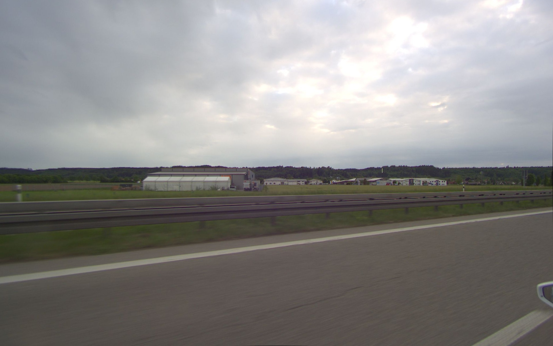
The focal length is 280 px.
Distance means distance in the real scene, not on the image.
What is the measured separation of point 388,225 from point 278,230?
372 cm

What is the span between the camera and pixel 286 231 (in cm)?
735

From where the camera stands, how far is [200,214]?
663 centimetres

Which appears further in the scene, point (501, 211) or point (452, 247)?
point (501, 211)

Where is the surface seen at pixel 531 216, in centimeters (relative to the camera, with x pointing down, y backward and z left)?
(162, -1154, -1029)

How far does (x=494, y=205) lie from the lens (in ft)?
47.0

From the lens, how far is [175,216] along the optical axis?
6.36m

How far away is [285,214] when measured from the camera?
7.76 meters

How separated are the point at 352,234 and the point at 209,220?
3574mm

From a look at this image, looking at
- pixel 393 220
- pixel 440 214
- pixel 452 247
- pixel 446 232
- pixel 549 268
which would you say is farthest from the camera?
pixel 440 214

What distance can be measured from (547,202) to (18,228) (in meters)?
23.9

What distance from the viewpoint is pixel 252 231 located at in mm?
7095

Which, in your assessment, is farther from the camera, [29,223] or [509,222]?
[509,222]

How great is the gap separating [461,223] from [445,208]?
342 cm

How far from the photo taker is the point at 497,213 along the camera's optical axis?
12472 millimetres

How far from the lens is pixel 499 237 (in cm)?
726

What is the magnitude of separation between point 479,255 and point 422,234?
1930 millimetres

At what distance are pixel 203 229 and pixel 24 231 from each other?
329 centimetres

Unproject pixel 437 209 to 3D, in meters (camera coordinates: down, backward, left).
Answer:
(1.43, -12.35, -6.91)

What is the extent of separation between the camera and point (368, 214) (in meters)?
9.85

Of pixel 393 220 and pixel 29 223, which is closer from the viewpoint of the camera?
pixel 29 223

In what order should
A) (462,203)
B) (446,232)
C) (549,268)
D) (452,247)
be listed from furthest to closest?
(462,203)
(446,232)
(452,247)
(549,268)

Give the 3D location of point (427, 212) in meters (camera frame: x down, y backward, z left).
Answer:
(1.42, -11.11, -5.83)
